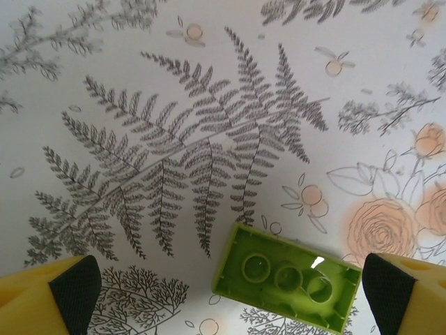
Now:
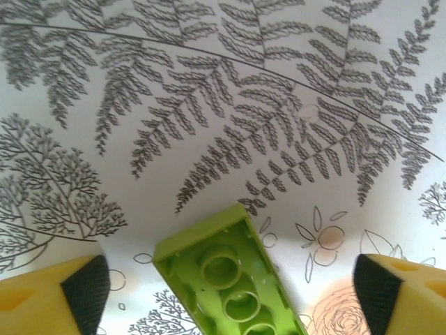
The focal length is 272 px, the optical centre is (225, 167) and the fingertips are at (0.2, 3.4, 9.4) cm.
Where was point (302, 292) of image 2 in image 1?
[328, 242]
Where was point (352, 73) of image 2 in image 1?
[231, 107]
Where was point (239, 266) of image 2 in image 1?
[263, 256]
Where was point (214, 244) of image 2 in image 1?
[240, 256]
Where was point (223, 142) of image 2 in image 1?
[199, 198]
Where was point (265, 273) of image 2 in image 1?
[286, 248]
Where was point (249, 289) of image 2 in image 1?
[282, 265]
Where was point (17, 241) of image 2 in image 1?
out of view
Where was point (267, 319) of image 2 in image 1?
[314, 275]
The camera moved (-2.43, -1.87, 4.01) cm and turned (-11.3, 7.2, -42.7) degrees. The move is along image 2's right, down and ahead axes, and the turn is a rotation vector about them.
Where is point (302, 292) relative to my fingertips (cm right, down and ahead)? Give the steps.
In image 1: (328, 242)
Lens distortion: small
Without the rotation = (328, 242) rotated by (11.3, -7.2, 42.7) degrees = (236, 224)
Shift in y = 224 - 292 = -68 px
Pixels from centre = 224 - 167 = 57 px
Depth = (focal length · move down - pixels from centre · move ahead) / shift = (272 · (-1.87) - 57 · 4.01) / (-68) = (-508.64 - 228.57) / (-68) = -737.21 / (-68) = 10.8 cm
Right of the camera = (x - centre x) · depth / focal length = (302 - 225) · 10.8 / 272 = 3.1 cm
Down from the camera = (y - centre y) · depth / focal length = (292 - 167) · 10.8 / 272 = 5.0 cm
From the fingertips = (right, down, depth) - fingertips = (3.1, 5.0, 10.8) - (0.2, 3.4, 9.4) = (2.9, 1.6, 1.4) cm
Would closing now pinch that exact spot? no
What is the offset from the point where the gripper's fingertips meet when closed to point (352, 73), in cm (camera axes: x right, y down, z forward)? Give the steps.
In image 1: (231, 107)
Lens distortion: small
Without the rotation = (231, 107) rotated by (11.3, -7.2, 42.7) degrees = (260, 62)
Shift in x = 260 - 352 = -92 px
Pixels from centre = 260 - 225 = 35 px
Depth = (focal length · move right - pixels from centre · move ahead) / shift = (272 · (-2.43) - 35 · 4.01) / (-92) = (-660.96 - 140.35) / (-92) = -801.31 / (-92) = 8.7 cm
Right of the camera = (x - centre x) · depth / focal length = (352 - 225) · 8.7 / 272 = 4.1 cm
Down from the camera = (y - centre y) · depth / focal length = (73 - 167) · 8.7 / 272 = -3.0 cm
From the fingertips = (right, down, depth) - fingertips = (4.1, -3.0, 8.7) - (0.2, 3.4, 9.4) = (3.9, -6.4, -0.7) cm
Would closing now pinch that exact spot? no
